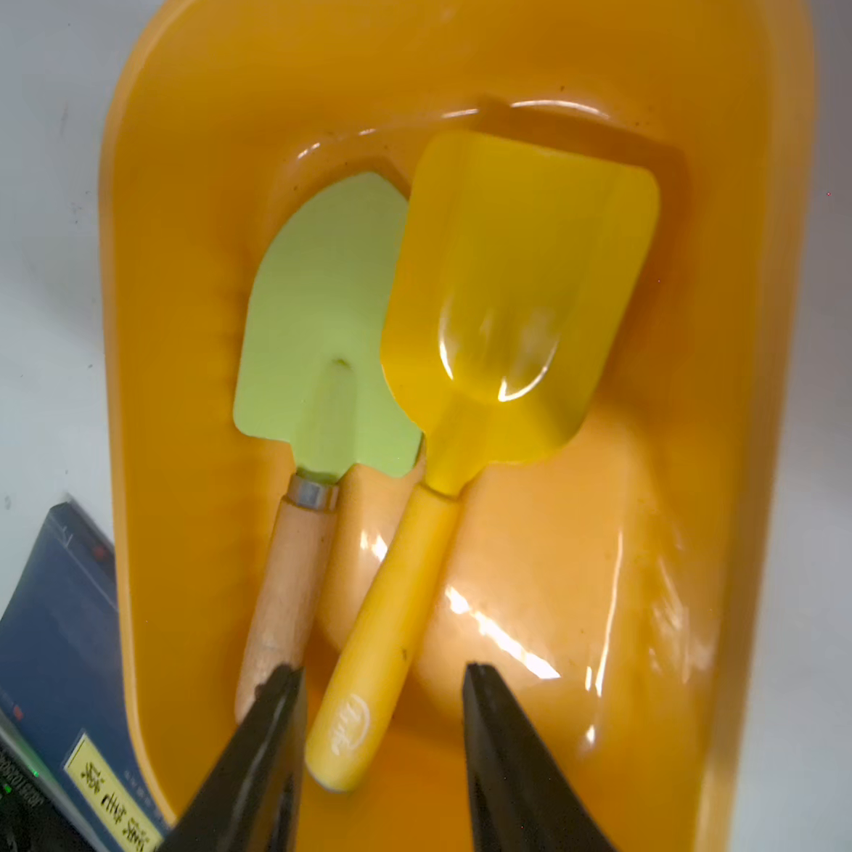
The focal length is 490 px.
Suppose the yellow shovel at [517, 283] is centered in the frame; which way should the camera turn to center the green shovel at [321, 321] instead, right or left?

left

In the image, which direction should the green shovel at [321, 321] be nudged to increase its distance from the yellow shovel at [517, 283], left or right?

left

